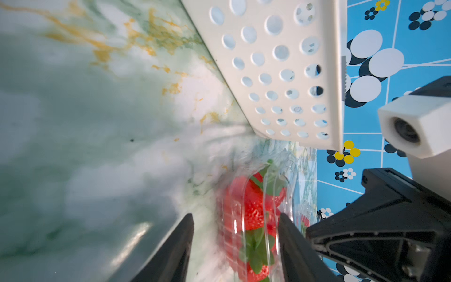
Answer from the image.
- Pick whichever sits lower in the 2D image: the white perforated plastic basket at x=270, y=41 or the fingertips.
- the fingertips
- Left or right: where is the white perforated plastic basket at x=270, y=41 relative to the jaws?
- right
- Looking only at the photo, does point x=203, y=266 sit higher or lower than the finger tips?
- lower
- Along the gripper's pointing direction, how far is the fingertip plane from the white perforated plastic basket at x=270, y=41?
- 0.043 m
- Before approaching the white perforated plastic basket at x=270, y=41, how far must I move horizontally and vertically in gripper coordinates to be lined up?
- right: 0.022 m, then up: 0.091 m
